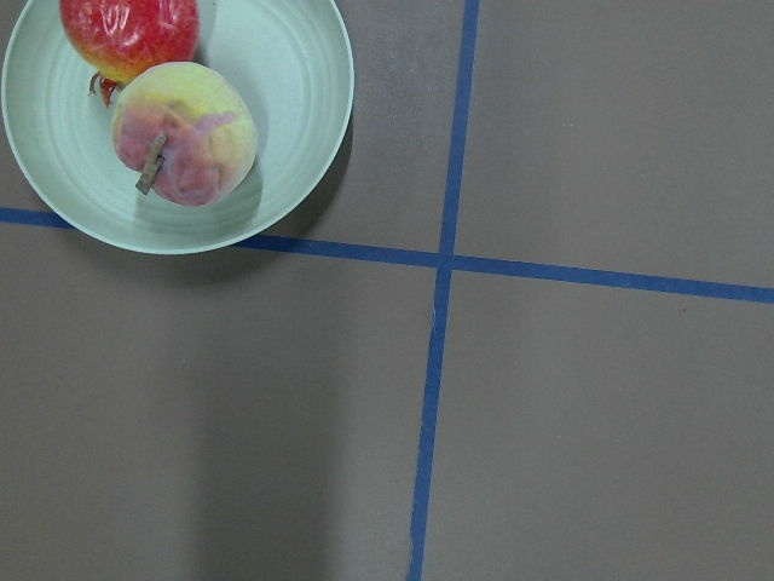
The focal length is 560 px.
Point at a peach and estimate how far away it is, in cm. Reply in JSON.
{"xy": [182, 102], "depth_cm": 31.6}
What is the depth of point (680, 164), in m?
0.40
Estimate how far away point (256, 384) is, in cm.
38.3
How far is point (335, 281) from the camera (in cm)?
38.9
